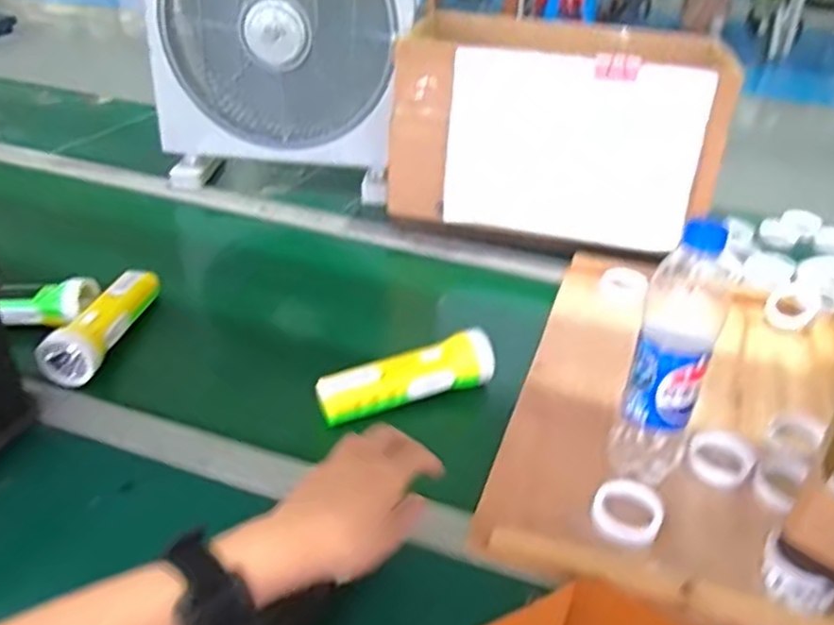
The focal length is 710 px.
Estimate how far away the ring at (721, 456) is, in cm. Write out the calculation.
Opposite edges: (685, 459), (756, 459)
Real size: about 6.3 cm
Size in pixels = 756 - 685 = 71 px
Distance = focal length * real size / size in pixels = 710 * 6.3 / 71 = 63.0 cm
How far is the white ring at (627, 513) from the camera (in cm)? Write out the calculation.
Opposite edges: (589, 513), (665, 513)
Real size: about 6.0 cm
Size in pixels = 665 - 589 = 76 px
Distance = focal length * real size / size in pixels = 710 * 6.0 / 76 = 56.1 cm
